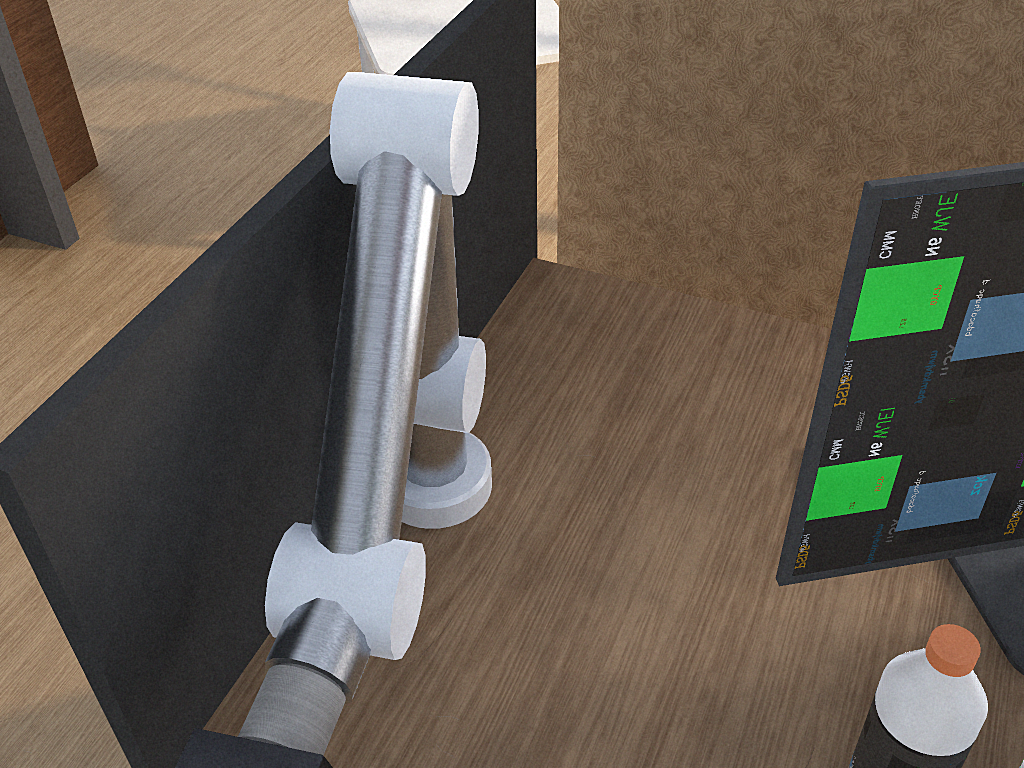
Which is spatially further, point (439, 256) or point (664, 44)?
point (664, 44)

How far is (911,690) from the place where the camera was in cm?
71.1

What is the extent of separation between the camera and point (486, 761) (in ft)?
2.760

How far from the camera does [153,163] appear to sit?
287.5 cm

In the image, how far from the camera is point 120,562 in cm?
71.0

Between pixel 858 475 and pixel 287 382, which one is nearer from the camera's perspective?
pixel 858 475

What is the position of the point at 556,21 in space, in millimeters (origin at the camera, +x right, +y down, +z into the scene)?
(95, -776, 2391)

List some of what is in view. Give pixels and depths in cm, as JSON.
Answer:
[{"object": "bottle", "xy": [926, 706], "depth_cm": 70.4}]

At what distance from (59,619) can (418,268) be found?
0.324 metres

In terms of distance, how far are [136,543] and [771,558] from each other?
0.538 metres

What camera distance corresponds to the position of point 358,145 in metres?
0.777

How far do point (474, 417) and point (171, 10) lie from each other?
3.056 meters

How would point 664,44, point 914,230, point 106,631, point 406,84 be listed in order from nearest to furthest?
1. point 914,230
2. point 106,631
3. point 406,84
4. point 664,44

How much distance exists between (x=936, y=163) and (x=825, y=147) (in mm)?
115

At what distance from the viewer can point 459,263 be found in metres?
1.106

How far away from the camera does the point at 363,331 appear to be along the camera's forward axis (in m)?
0.759

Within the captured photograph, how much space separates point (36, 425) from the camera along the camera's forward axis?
62.2 centimetres

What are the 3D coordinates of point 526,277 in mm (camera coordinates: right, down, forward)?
(17, -123, 1284)
